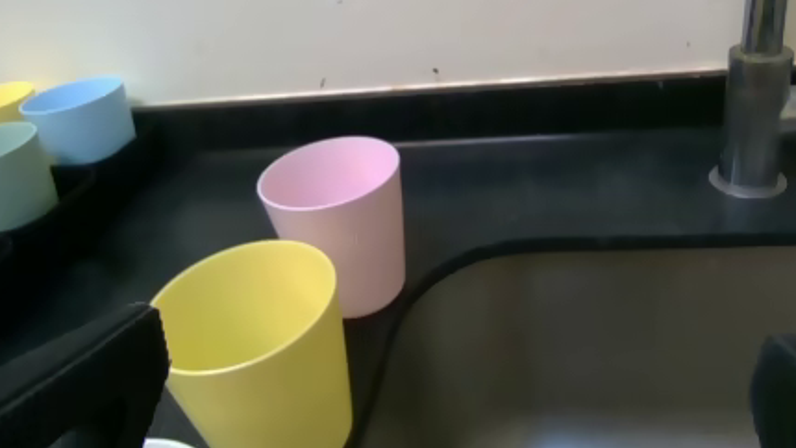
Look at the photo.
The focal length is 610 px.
Prompt: Quick one: in the image, is the tap right of the pink cup at (x=306, y=182) or left of it?
Response: right

Prompt: Image question: is the yellow cup at (x=248, y=308) up or down from the pink cup at (x=306, y=182)?
Response: down

Prompt: On the screen, to get to the tap, which vertical direction does the pink cup at (x=306, y=182) need to take?
Response: up

Prompt: Image-frame direction for moving the yellow cup at (x=248, y=308) into line with the gripper: left or right?
Response: right

